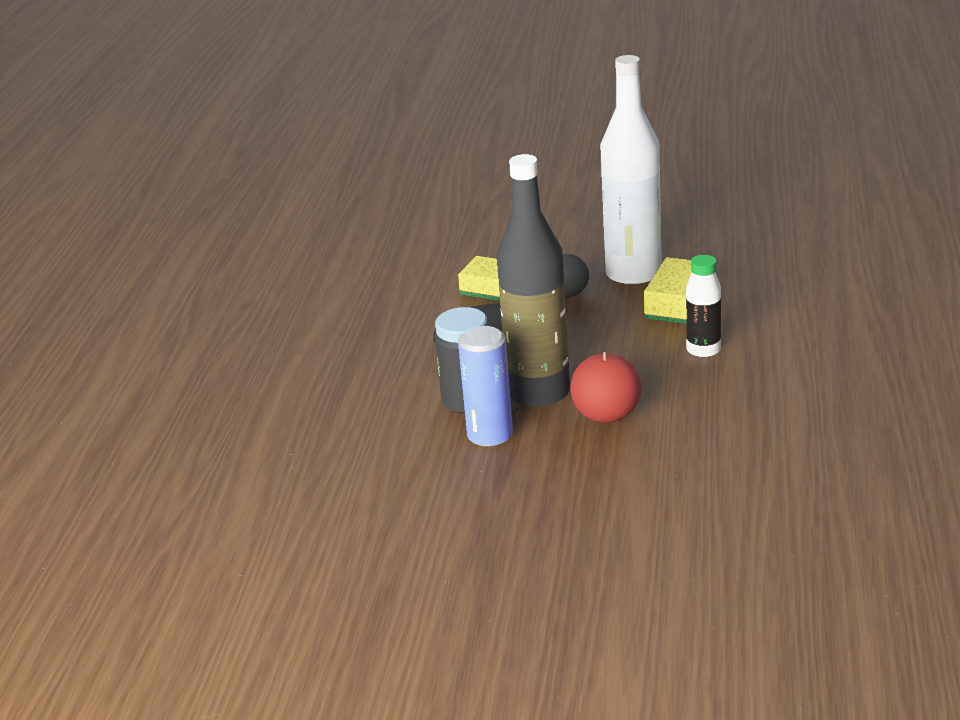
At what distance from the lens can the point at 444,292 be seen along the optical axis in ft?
6.922

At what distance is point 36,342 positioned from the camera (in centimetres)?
207.9

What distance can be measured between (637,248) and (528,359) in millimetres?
321

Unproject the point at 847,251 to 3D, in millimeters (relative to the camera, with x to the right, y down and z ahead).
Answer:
(499, -147, 2121)

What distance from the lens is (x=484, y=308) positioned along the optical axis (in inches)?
79.87

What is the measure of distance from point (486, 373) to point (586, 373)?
4.84 inches

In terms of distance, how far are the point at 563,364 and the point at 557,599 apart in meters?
0.372

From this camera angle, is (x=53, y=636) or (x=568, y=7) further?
(x=568, y=7)

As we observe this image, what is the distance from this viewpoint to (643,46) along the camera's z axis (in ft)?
9.335

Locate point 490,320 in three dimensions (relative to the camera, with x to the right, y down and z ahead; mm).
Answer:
(14, -51, 2019)

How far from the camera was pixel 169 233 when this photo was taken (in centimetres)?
233.1

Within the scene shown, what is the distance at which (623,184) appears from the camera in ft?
6.615

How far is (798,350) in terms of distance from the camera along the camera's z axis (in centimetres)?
191.4

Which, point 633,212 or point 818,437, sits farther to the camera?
point 633,212

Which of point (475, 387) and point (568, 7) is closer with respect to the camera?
point (475, 387)

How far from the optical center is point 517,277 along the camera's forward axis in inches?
69.53

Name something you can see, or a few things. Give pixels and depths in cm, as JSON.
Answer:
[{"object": "bottle", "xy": [631, 184], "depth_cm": 201.4}]

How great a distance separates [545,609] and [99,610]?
45.5 cm
